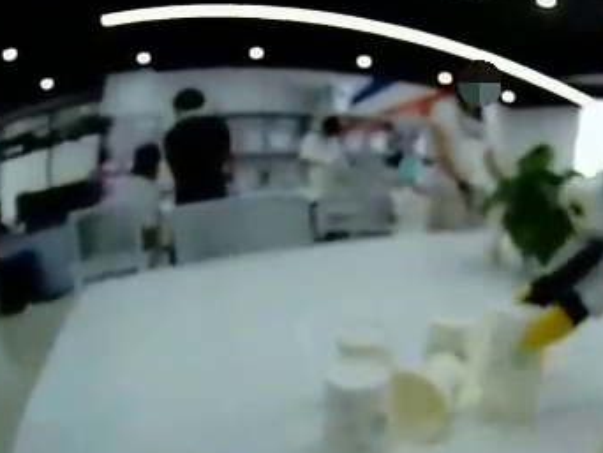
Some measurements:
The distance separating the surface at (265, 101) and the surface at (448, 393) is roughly 199.0 in.
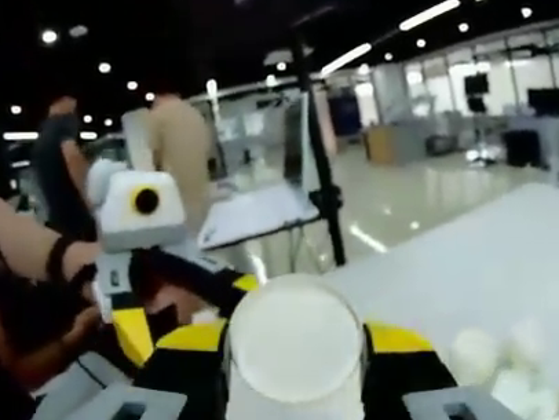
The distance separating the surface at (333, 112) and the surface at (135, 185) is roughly 219.8 in.
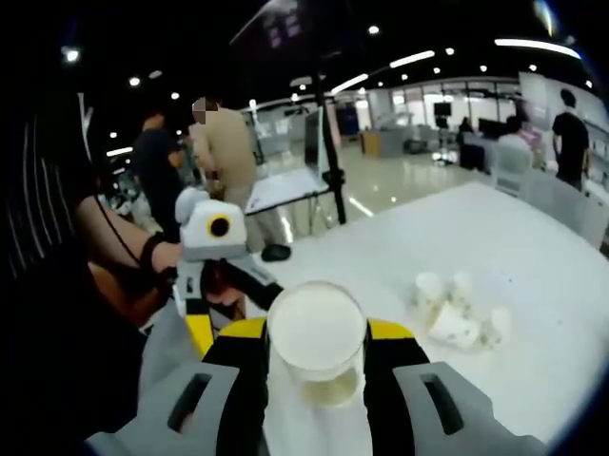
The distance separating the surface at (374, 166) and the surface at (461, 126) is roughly 102.1 in.
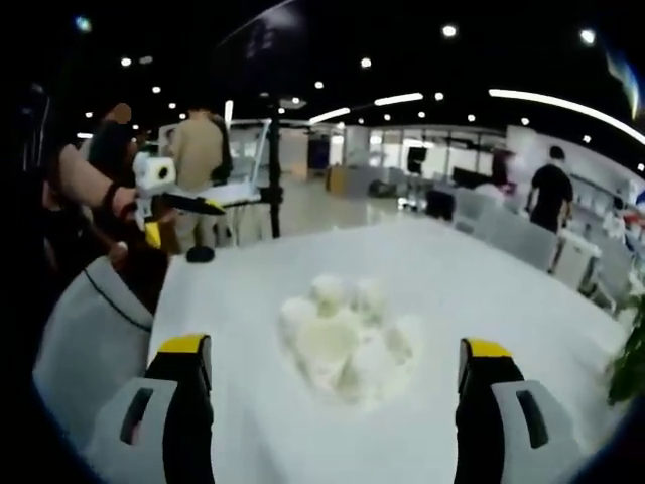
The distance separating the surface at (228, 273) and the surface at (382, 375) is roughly 17.5 in.
